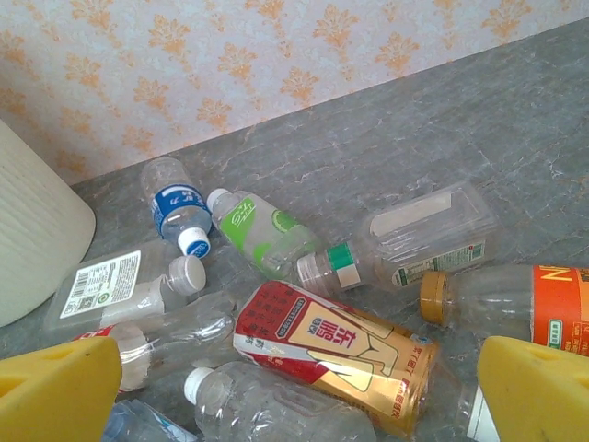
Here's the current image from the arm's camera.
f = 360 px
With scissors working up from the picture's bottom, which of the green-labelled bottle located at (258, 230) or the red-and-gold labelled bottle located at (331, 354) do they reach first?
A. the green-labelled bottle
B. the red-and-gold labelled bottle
B
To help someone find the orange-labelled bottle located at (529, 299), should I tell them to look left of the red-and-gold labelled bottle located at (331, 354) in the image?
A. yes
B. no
B
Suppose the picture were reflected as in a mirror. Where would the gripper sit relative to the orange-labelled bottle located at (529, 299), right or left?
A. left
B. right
B
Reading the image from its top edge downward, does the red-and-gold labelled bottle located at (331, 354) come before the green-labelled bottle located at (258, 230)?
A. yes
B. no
B
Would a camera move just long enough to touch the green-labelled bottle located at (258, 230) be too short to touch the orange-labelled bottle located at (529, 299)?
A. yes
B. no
B
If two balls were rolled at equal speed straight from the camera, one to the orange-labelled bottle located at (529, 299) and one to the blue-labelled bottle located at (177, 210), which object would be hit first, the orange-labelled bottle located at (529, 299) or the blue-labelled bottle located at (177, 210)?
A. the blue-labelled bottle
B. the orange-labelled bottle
B
